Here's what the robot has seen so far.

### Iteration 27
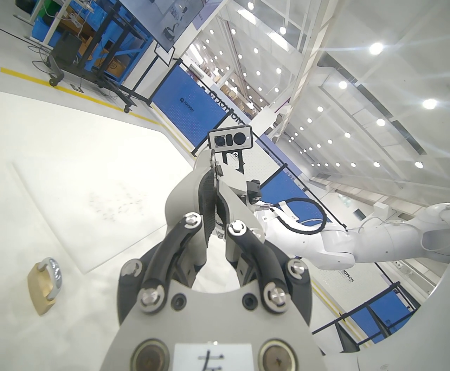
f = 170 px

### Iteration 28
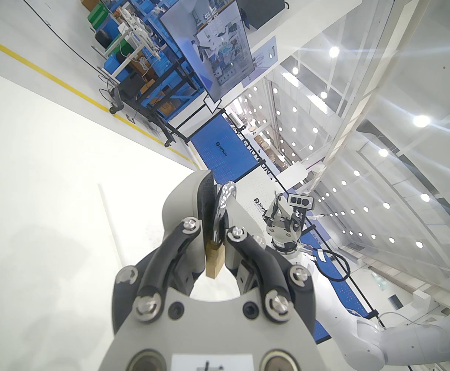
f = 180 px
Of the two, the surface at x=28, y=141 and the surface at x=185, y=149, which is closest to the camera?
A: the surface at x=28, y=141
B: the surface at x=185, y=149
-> A: the surface at x=28, y=141
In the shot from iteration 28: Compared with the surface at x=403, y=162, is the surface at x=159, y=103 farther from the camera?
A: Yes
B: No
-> B: No
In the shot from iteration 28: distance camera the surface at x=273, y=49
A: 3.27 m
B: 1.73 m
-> A: 3.27 m
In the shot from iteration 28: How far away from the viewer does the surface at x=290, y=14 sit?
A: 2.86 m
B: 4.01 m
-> A: 2.86 m
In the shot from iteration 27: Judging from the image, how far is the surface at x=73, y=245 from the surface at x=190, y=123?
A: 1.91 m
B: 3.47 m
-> B: 3.47 m
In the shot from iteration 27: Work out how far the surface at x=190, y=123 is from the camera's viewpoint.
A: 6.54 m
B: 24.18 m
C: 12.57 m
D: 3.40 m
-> D: 3.40 m
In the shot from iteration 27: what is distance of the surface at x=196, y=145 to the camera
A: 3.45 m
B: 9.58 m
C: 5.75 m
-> A: 3.45 m
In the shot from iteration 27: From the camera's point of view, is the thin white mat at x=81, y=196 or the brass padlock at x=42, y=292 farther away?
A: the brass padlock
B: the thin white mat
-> B: the thin white mat
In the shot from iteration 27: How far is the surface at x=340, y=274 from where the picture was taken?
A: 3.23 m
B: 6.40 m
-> A: 3.23 m
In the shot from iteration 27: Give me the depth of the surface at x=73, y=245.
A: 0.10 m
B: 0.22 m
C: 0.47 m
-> B: 0.22 m
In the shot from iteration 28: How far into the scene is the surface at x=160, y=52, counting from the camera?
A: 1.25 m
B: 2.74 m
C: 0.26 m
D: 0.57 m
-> B: 2.74 m
